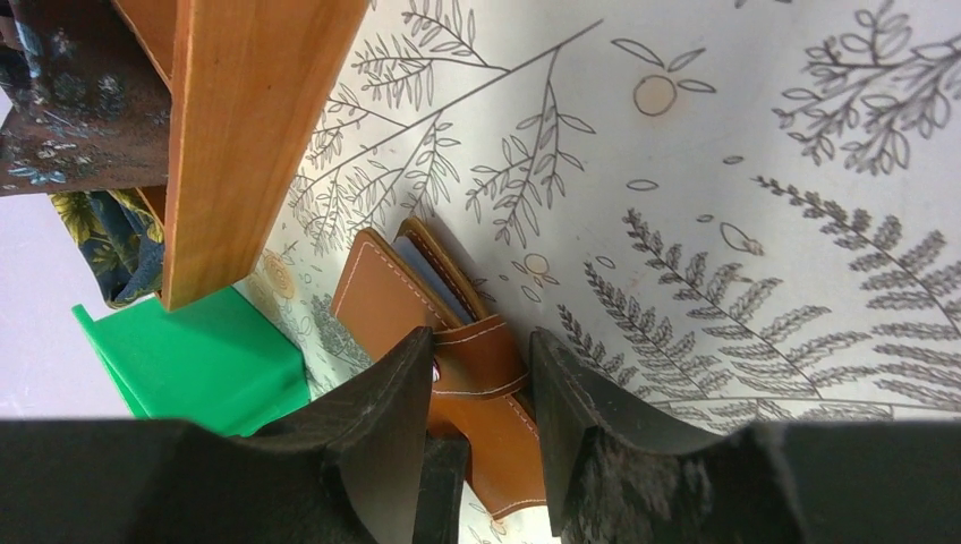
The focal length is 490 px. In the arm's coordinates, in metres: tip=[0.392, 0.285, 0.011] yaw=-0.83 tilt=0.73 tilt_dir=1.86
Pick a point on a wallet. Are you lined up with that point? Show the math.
Wallet: at (405, 289)
Spot straight below the gripper: (482, 337)
Gap right in the image ~ -0.027 m
Gap up in the image ~ 0.009 m
Image right, in the arm's axes = (cos(yaw), sin(yaw)) = (cos(-0.83), sin(-0.83)) = (0.675, -0.738)
Image up, in the arm's axes = (-sin(yaw), cos(yaw)) = (0.738, 0.675)
Move = gap right * image right + gap up * image up = -0.027 * (0.675, -0.738) + 0.009 * (0.738, 0.675) = (-0.012, 0.026) m
Goal = tip + move = (0.392, 0.285) + (-0.012, 0.026) = (0.380, 0.311) m
Distance to move = sqrt((-0.012)**2 + 0.026**2) = 0.029 m
Lined up (within 0.02 m)? 0.029 >= 0.02, so no
